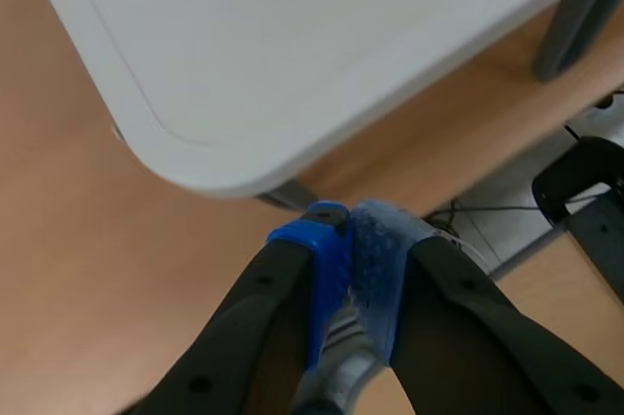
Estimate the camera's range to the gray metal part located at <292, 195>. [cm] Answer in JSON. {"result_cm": 38.2}
